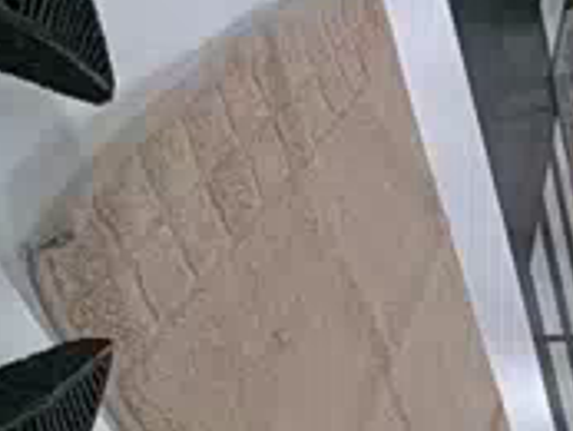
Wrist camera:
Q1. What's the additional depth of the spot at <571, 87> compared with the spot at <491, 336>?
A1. 6.18 m

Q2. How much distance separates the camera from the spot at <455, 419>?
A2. 0.54 m

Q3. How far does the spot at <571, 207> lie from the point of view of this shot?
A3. 6.45 m

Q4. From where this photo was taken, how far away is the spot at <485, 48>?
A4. 4.38 m

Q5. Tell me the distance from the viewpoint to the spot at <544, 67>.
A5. 6.13 m

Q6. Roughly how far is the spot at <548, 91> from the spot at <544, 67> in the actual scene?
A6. 0.21 m

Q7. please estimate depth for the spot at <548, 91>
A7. 6.10 m

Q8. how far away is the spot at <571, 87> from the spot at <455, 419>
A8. 6.99 m

